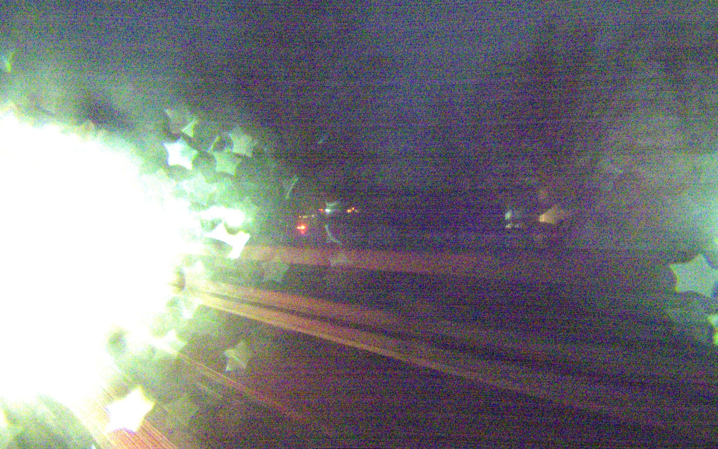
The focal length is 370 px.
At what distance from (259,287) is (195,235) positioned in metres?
47.8

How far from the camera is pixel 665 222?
1634cm

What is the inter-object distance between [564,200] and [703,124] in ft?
25.5

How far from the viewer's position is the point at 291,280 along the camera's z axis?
51.5 ft

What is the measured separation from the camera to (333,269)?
3.53m

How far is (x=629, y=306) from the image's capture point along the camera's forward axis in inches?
79.7

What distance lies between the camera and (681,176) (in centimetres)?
1760

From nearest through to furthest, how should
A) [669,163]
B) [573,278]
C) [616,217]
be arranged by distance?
[573,278]
[616,217]
[669,163]

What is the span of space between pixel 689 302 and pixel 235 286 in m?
12.7

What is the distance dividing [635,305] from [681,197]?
918 inches

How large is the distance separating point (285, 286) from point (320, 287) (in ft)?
5.57

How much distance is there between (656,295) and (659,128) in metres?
20.0

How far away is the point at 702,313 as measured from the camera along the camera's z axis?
1.85 meters

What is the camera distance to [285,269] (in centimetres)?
401

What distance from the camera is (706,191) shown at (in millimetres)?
16588

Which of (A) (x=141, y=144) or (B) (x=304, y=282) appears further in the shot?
(A) (x=141, y=144)

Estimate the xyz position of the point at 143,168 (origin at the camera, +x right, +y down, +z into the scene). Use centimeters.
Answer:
(-2135, -543, 3785)

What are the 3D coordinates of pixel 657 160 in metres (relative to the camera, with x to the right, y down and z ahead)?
(12.32, -2.46, 15.12)

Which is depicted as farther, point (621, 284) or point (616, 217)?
point (616, 217)

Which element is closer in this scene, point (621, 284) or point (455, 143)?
point (621, 284)

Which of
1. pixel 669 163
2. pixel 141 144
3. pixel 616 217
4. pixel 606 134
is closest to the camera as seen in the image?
pixel 616 217

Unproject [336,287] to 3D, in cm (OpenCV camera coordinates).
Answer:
(-79, 297, 1777)

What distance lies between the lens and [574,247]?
22.4 metres
